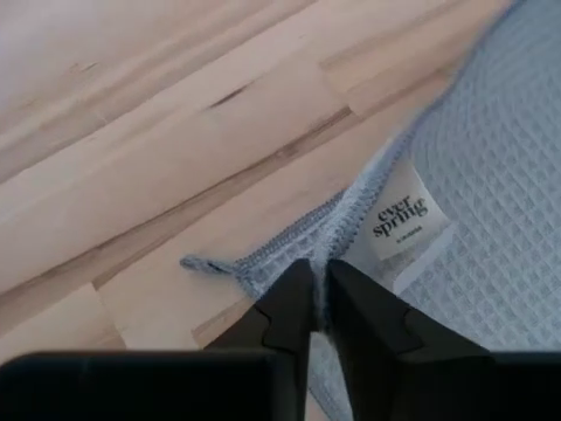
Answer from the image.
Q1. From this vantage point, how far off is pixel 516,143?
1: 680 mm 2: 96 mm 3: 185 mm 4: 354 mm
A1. 3

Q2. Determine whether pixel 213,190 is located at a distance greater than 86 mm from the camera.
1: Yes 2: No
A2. 1

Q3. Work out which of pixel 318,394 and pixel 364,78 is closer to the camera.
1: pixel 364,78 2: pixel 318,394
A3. 2

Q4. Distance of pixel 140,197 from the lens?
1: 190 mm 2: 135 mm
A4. 1

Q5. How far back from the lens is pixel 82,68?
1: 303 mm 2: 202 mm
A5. 2

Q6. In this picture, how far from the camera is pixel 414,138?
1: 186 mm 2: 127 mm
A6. 1

